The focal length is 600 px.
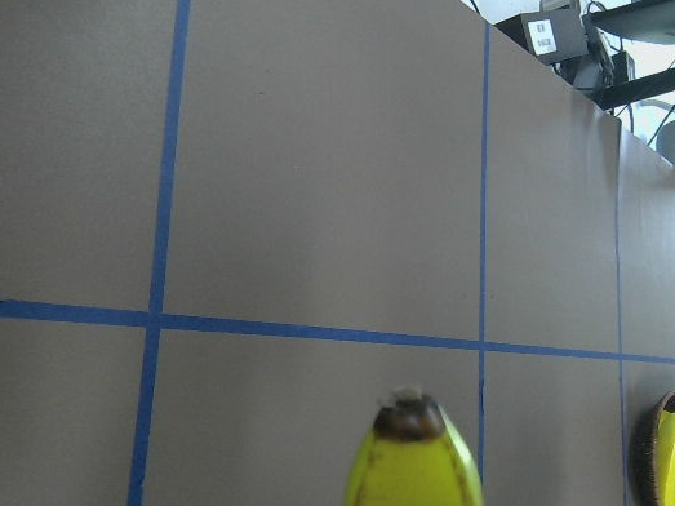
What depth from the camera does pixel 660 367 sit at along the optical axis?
3.459 feet

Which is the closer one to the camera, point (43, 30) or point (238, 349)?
point (43, 30)

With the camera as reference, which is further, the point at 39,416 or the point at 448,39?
the point at 448,39

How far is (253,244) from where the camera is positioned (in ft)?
1.517

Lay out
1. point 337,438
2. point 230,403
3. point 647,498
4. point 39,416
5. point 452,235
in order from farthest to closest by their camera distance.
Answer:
point 647,498 > point 452,235 > point 337,438 > point 230,403 > point 39,416

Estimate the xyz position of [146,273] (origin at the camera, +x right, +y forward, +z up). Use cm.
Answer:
(-12.6, 40.0, -1.3)

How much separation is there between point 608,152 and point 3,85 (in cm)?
89.5

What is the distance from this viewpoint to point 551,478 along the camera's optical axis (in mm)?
751

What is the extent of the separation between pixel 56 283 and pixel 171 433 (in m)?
0.123

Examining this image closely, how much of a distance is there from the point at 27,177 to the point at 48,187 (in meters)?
0.012

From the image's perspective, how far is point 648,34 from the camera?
0.986 m

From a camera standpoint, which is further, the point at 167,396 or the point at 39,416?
the point at 167,396

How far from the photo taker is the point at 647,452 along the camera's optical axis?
0.945 metres

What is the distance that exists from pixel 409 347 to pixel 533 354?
0.797ft

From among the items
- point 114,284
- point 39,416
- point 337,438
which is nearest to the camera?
point 39,416

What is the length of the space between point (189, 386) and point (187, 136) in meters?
0.176

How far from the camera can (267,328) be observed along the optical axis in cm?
46.5

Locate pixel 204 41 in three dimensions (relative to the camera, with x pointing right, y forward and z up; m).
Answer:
(-0.099, 0.448, 0.157)

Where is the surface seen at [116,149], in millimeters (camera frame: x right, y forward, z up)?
(-143, 393, 68)

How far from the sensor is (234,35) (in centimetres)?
46.7

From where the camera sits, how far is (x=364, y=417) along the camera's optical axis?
1.736ft

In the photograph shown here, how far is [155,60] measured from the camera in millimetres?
419

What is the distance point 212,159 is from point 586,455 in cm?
67.7
